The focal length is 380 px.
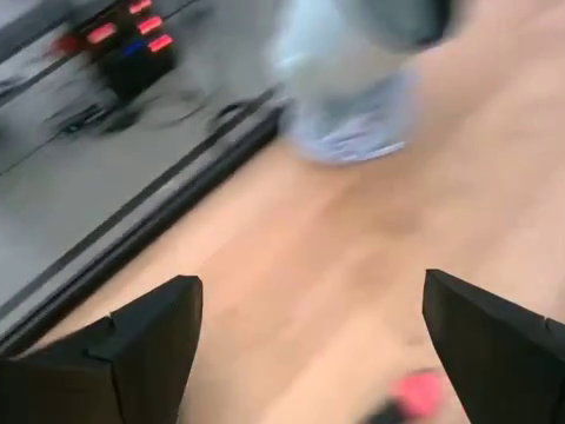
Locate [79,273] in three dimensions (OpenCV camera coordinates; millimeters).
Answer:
(-200, 61, 369)

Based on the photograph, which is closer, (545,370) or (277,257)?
(545,370)

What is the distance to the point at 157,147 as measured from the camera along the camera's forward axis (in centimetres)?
190.3

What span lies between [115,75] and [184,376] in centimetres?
241.8

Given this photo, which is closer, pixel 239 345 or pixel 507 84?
pixel 239 345

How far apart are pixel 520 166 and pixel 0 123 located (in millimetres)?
2954

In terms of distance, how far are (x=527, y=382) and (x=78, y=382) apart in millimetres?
74

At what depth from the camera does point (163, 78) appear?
7.514 feet

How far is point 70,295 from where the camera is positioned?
1.178 ft

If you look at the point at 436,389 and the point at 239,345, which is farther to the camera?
the point at 239,345

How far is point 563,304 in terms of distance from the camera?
259 millimetres

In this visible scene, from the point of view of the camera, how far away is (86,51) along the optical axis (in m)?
2.02

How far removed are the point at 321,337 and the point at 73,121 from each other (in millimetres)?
2462

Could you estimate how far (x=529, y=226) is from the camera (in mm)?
298

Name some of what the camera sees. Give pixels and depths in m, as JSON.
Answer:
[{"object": "pink bottle", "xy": [414, 395], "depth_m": 0.237}]

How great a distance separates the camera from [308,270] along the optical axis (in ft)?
1.07

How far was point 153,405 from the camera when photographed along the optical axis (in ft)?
0.24

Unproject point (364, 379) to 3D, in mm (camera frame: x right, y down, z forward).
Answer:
(57, 117, 264)
